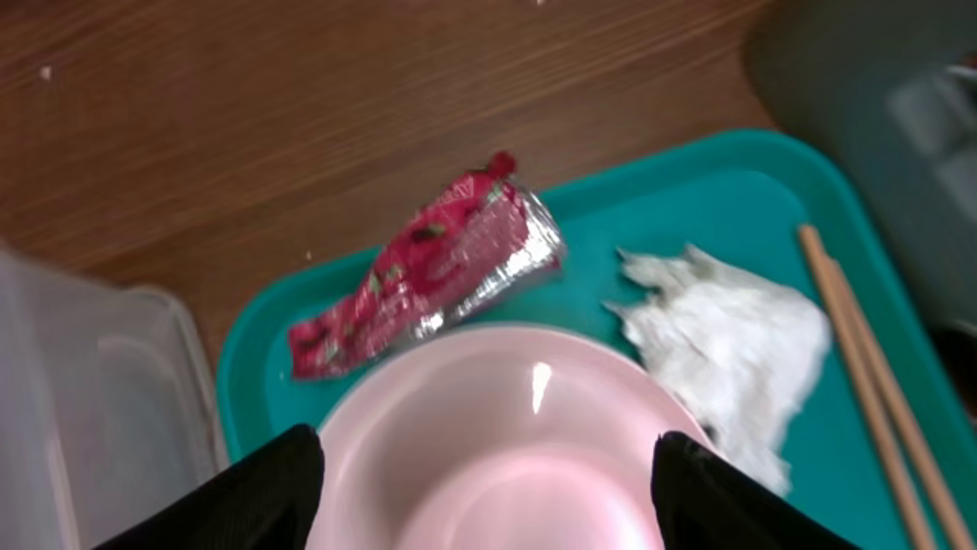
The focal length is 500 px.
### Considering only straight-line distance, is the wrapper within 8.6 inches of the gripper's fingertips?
Yes.

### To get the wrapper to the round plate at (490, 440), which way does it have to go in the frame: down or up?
Down.

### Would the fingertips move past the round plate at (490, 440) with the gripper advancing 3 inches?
No.

